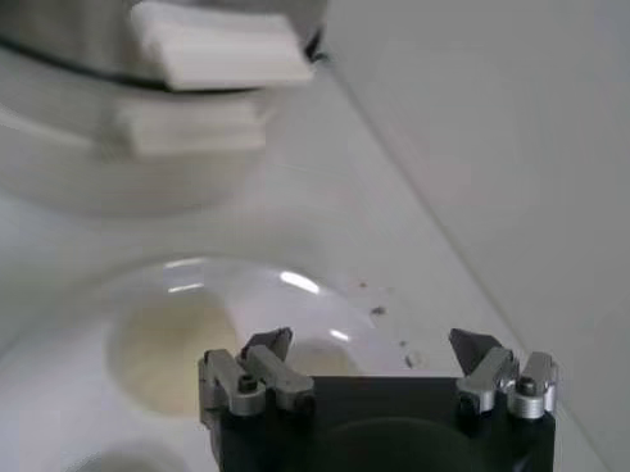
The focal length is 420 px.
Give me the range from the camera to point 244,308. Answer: The camera is 33.1 centimetres from point 244,308.
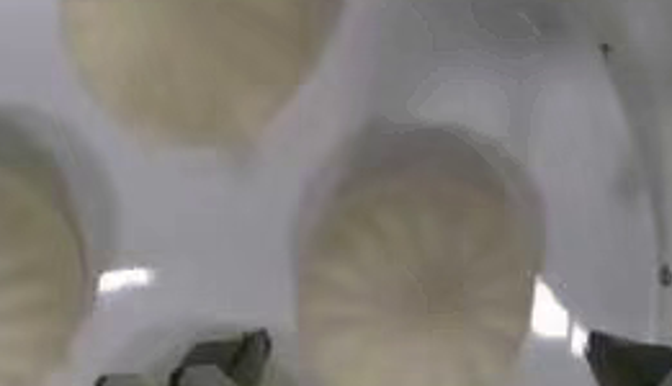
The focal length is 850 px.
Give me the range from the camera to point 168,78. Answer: The camera is 26.8 centimetres from point 168,78.
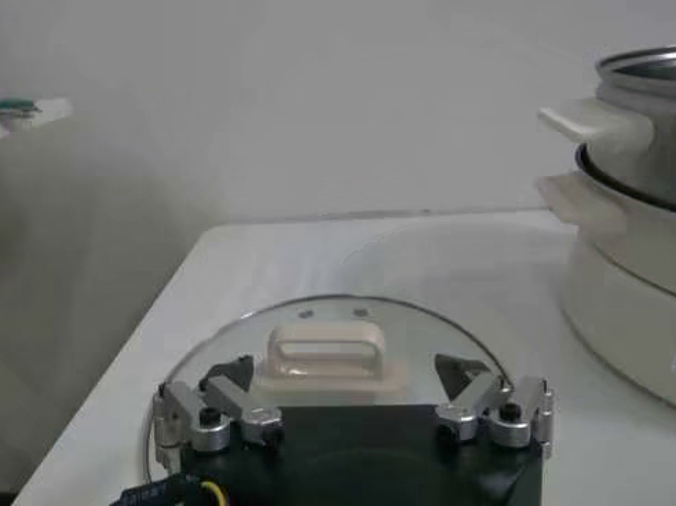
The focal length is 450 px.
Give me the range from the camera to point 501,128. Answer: The camera is 60.2 centimetres from point 501,128.
